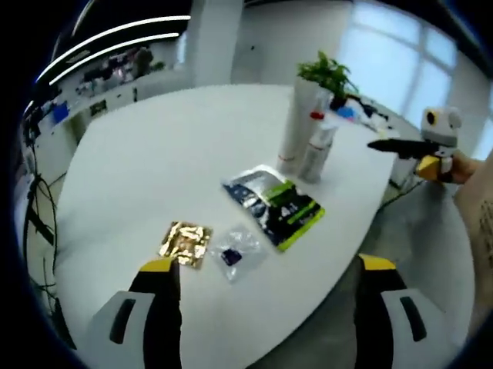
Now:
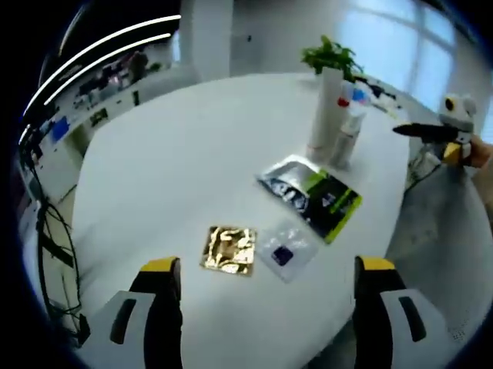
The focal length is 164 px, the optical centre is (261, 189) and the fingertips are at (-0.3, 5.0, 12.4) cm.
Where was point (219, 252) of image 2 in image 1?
[176, 245]
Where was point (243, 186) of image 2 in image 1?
[209, 189]
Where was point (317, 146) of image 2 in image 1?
[288, 157]
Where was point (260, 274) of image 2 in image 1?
[208, 269]
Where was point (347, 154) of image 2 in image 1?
[318, 167]
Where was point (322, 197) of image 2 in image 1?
[282, 207]
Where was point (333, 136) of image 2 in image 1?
[304, 148]
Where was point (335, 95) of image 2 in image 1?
[308, 107]
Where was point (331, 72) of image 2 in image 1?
[306, 84]
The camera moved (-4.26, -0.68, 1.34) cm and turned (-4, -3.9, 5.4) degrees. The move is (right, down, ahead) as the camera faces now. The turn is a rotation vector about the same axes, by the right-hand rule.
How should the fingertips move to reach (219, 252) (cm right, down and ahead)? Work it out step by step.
Match in image 1: (176, 245)
Lens distortion: too large to triangulate
Estimated depth: about 18.8 cm
Right of the camera: about -5.3 cm
Down from the camera: about 7.9 cm
Offset = (right, down, depth) - fingertips = (-5.3, 7.9, 18.8) - (-0.3, 5.0, 12.4) = (-5.0, 2.9, 6.4) cm
Between the fingers? no
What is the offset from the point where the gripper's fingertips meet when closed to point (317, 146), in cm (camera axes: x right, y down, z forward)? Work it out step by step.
Match in image 1: (288, 157)
Lens distortion: too large to triangulate
Estimated depth: about 28.5 cm
Right of the camera: about 10.4 cm
Down from the camera: about -7.9 cm
Offset = (right, down, depth) - fingertips = (10.4, -7.9, 28.5) - (-0.3, 5.0, 12.4) = (10.7, -12.9, 16.1) cm
Between the fingers? no
